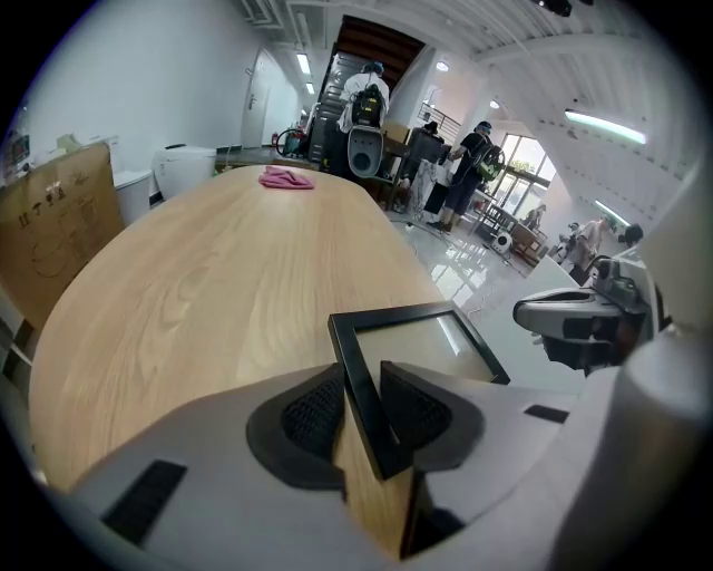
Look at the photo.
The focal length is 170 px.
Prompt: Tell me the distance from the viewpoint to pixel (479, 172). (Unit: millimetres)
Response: 1619mm

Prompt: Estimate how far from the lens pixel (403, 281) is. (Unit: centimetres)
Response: 21.2cm

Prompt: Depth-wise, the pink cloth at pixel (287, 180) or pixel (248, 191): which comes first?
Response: pixel (248, 191)

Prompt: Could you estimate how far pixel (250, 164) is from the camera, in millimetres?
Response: 1717mm

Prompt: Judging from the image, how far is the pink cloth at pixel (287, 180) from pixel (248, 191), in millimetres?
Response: 123mm

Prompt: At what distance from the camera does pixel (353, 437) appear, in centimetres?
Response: 8.2cm

